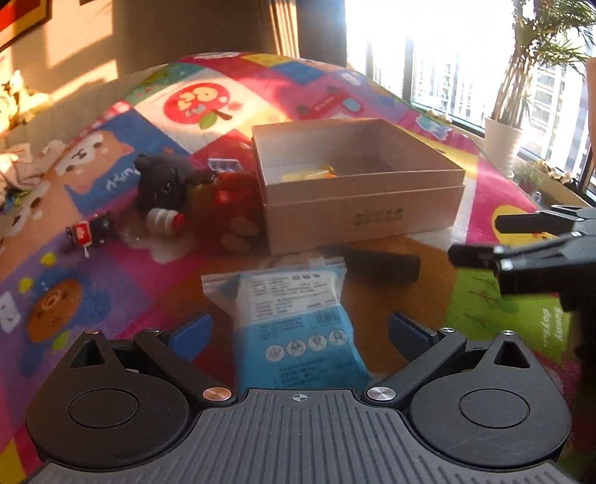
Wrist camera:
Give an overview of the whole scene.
A black and grey gripper is in the foreground, facing a blue and white plastic packet. Behind the packet are an open box and several small toys, including a dark plush. Bright windows and a tall potted plant are in the background, and part of another black device reaches in from the right.
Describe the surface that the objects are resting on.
They are resting on a colorful, patchwork-style mat printed with cartoon animals and other pictures.
Tell me the distance between the camera and the point located at (379, 262). [m]
about 0.228 m
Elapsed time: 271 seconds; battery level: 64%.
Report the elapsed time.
271 seconds
Q: distance between the potted plant located at (502, 141) and the dark plush toy located at (163, 182) (m)?
about 1.927 m
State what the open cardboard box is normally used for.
It is normally used for holding, storing or carrying things.
